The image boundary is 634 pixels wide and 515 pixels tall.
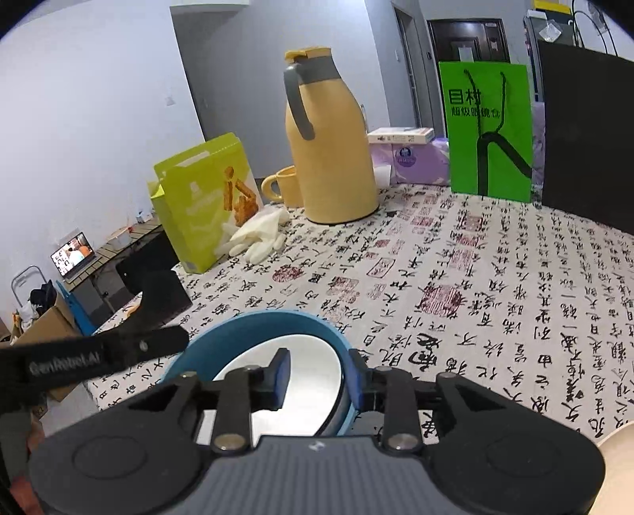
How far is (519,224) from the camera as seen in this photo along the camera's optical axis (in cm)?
40.9

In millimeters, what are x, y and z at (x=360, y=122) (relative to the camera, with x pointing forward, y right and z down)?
(455, 74, -285)

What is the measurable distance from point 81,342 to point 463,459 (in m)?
0.141

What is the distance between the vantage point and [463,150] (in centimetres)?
49.5

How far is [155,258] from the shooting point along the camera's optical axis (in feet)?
4.266

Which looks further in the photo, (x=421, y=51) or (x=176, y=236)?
(x=421, y=51)

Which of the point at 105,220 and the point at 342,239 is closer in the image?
the point at 342,239

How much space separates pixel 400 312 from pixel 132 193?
257.0cm

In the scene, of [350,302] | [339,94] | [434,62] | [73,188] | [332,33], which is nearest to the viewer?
[350,302]

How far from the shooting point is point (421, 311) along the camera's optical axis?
0.309 m

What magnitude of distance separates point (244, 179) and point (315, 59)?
27.8cm

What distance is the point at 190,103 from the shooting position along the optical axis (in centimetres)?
226.8

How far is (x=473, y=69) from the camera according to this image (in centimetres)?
37.7

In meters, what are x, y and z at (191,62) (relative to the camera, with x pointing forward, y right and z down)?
(3.049, -1.823, -3.229)

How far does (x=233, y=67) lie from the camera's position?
289.5 centimetres

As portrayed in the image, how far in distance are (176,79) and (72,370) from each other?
10.039 ft

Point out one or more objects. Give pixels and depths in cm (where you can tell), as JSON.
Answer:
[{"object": "white bowl", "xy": [305, 353]}, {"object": "blue bowl", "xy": [254, 321], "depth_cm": 25.0}]

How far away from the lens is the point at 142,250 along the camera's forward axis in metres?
1.249
